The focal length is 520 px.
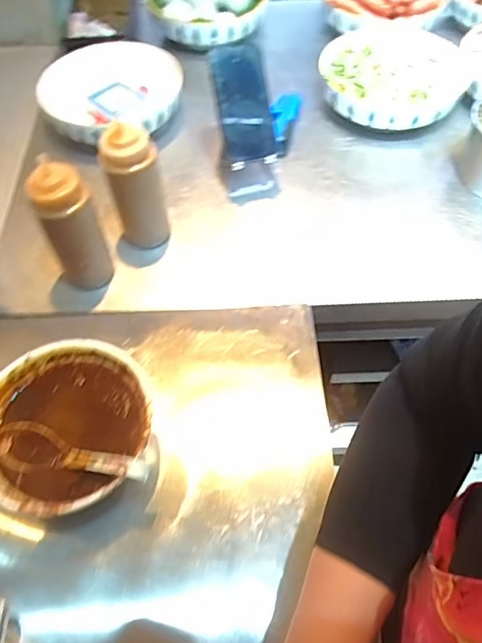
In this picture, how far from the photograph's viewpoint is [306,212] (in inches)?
30.25

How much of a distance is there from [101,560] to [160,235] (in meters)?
0.41

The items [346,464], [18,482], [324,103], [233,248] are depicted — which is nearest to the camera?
[346,464]

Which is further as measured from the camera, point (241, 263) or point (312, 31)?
point (312, 31)

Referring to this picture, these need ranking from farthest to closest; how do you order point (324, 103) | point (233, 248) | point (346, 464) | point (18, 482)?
point (324, 103) → point (233, 248) → point (18, 482) → point (346, 464)

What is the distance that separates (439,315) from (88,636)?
0.54m

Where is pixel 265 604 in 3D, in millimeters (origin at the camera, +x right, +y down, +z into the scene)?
(23, 271, 493)

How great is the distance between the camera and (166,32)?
968 mm

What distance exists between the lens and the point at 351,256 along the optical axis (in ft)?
2.50

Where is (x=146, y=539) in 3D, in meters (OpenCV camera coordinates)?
(-0.093, 0.212, 0.503)

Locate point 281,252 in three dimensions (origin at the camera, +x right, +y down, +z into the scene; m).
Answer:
(0.061, -0.103, 0.769)

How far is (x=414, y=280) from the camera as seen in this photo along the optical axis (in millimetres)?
751

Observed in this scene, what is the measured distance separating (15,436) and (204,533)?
0.21m

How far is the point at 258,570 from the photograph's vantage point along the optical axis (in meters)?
0.50

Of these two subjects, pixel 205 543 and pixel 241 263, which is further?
pixel 241 263

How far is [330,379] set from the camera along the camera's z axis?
0.99 m

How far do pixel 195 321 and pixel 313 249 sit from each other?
23.9cm

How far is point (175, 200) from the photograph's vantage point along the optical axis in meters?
0.76

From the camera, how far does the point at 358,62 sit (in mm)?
821

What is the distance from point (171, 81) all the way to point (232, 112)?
19.0cm

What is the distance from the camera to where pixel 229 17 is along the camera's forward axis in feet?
3.06

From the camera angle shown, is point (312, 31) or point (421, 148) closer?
point (421, 148)

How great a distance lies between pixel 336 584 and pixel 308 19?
3.456ft
